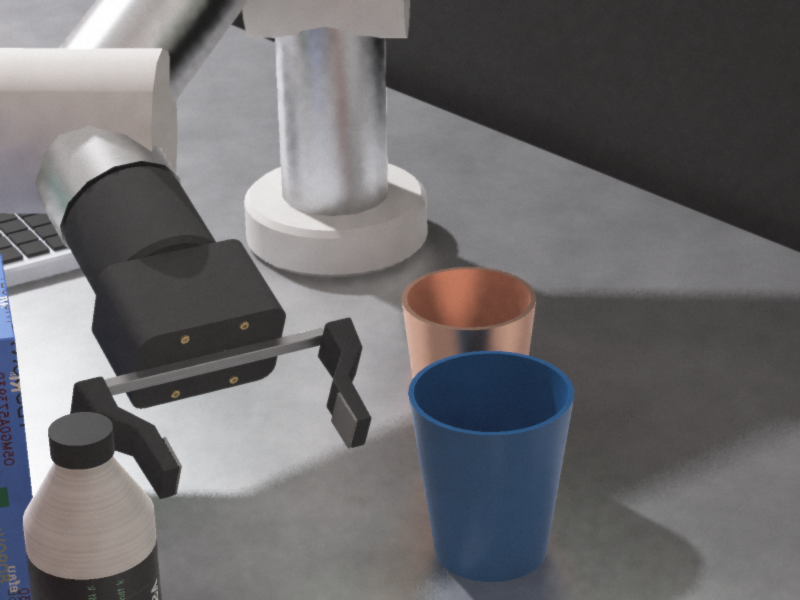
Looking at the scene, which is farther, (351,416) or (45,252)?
(45,252)

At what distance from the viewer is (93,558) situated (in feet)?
3.42

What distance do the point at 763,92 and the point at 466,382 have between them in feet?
1.40

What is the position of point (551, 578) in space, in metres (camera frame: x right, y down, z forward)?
(0.081, 0.149, 1.202)

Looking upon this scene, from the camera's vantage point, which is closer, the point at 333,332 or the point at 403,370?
the point at 333,332

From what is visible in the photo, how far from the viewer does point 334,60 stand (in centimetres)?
146.3

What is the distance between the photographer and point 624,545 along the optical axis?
1.23 metres

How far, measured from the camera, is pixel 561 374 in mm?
1194

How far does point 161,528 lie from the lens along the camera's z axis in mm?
1250

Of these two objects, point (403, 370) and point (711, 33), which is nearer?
point (403, 370)

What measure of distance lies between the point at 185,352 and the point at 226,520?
13.1 centimetres

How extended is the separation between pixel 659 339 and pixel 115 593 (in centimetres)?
49.1

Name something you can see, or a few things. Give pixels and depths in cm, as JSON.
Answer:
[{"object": "bottle", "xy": [90, 520], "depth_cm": 104.1}]

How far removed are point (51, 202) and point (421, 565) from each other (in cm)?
28.4

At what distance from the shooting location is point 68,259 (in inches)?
59.80

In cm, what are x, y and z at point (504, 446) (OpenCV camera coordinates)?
(5.3, 7.5, 114.6)

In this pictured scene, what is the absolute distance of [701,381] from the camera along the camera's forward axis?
4.535 feet

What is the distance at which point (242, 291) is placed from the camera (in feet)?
3.88
